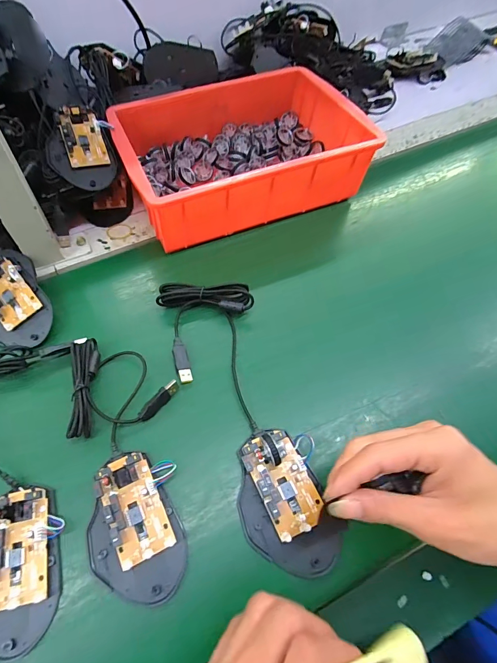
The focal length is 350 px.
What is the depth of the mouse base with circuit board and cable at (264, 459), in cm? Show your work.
Opposite edges: (194, 285), (314, 577)
Actual size: about 29.2 cm
Apparent size = sqrt((314 - 194)^2 + (577 - 285)^2) = 316 px
Distance from the camera = focal length * actual size / apparent size = 350 * 29.2 / 316 = 32.3 cm
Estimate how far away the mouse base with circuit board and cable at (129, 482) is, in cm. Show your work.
Opposite edges: (121, 351), (137, 604)
Actual size: about 22.0 cm
Apparent size = sqrt((137 - 121)^2 + (604 - 351)^2) = 254 px
Distance from the camera = focal length * actual size / apparent size = 350 * 22.0 / 254 = 30.3 cm
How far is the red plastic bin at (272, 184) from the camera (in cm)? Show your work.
Opposite edges: (134, 188), (368, 117)
Actual size: about 32.2 cm
Apparent size = sqrt((368 - 134)^2 + (188 - 117)^2) = 245 px
Distance from the camera = focal length * actual size / apparent size = 350 * 32.2 / 245 = 46.0 cm
